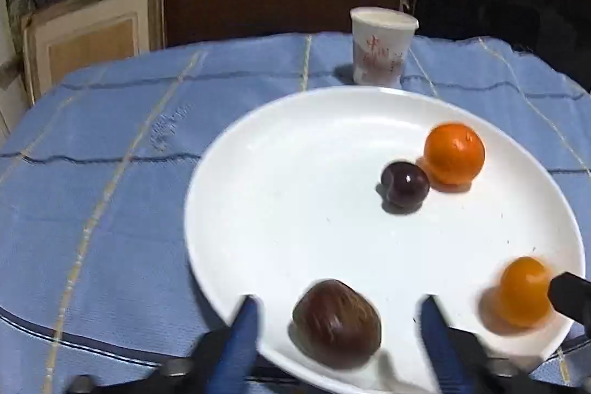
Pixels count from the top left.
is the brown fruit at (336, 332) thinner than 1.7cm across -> No
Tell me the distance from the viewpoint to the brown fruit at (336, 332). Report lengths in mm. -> ~132mm
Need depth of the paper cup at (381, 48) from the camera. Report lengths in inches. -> ~12.1in
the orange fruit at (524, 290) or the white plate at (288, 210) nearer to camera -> The orange fruit
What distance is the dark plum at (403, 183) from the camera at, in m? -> ~0.210m
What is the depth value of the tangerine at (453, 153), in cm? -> ~22.1cm
